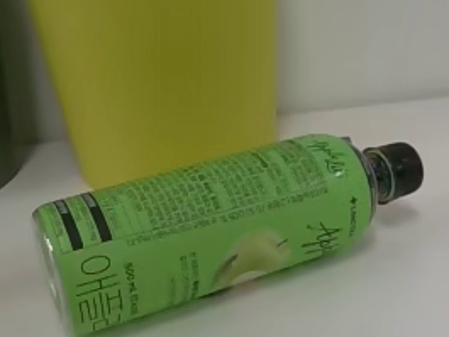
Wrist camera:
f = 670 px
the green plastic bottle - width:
6 cm
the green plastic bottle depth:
31 cm
